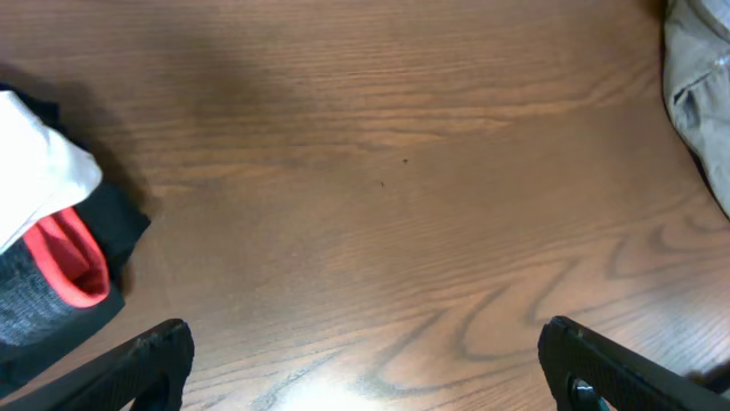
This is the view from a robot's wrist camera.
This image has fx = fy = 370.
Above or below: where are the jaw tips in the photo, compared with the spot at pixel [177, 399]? The jaw tips appear above the spot at pixel [177, 399] in the photo.
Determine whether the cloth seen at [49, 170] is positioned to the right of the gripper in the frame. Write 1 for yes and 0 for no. 0
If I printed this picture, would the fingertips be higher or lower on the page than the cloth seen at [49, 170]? The fingertips are lower in the picture.
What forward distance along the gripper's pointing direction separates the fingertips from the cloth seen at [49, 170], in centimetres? 12.9 cm more.
